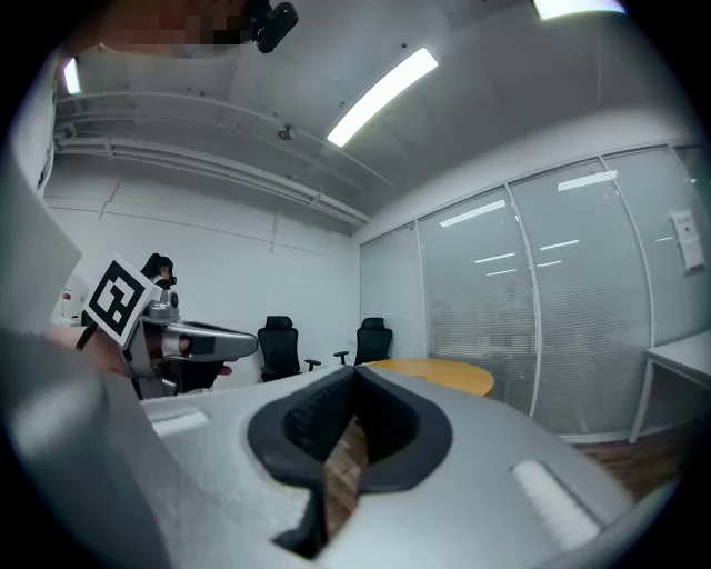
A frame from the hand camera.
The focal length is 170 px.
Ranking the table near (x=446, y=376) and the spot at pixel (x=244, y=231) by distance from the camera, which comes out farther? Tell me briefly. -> The farther one is the spot at pixel (x=244, y=231).
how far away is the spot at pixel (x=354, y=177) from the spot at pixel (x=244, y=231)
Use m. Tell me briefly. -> It's about 2.0 m.
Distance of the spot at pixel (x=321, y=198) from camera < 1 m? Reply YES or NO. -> NO
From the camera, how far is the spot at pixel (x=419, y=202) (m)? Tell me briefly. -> 2.0 m.
